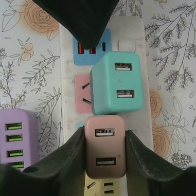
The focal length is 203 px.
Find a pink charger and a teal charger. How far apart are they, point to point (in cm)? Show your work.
Pink charger: at (105, 145), depth ≈ 12.7 cm
Teal charger: at (116, 83), depth ≈ 13.0 cm
Difference in the image plane ≈ 4.0 cm
Depth difference = 13.0 - 12.7 = 0.3 cm
Distance = sqrt(difference in the image plane^2 + depth difference^2) = sqrt(4.0^2 + 0.3^2) = 4.0 cm
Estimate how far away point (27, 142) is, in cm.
16.4
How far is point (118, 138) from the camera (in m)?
0.13
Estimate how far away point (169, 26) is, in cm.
22.4
